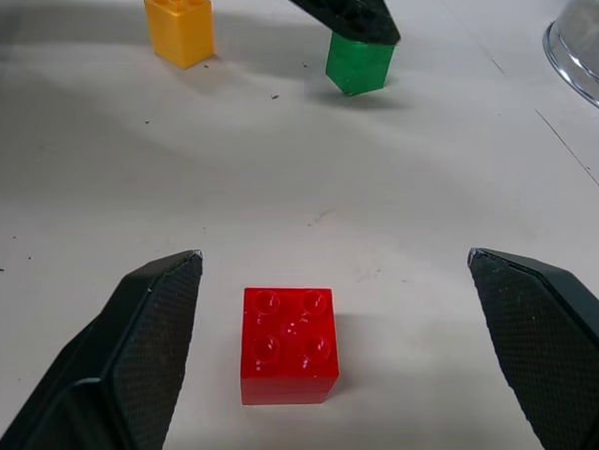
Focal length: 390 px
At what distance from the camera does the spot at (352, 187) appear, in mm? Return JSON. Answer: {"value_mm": 209}
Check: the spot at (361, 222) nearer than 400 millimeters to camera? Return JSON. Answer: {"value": true}
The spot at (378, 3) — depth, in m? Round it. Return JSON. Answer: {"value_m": 0.21}
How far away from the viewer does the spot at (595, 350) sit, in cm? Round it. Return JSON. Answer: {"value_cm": 6}
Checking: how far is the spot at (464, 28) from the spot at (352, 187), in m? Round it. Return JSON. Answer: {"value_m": 0.23}
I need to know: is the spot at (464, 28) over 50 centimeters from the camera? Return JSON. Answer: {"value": false}
